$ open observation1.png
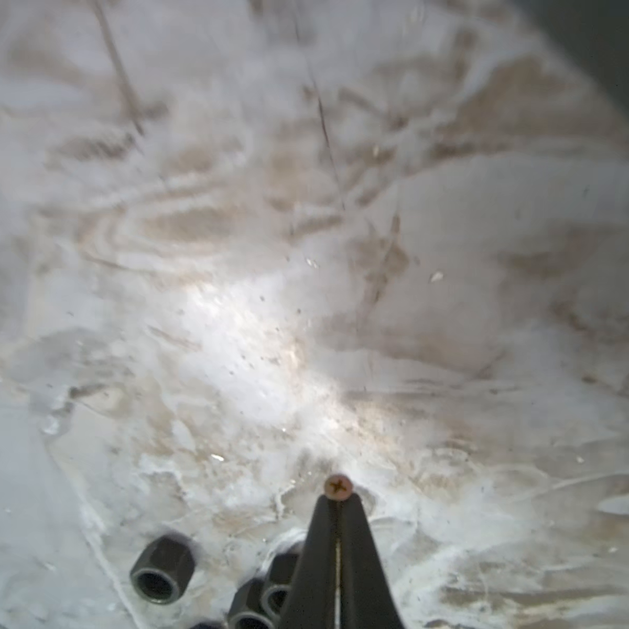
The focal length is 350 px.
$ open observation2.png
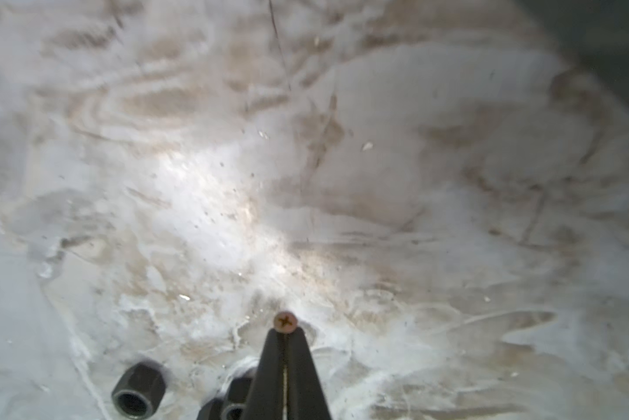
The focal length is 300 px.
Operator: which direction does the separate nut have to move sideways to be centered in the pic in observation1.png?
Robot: right
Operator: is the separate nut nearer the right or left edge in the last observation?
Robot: left
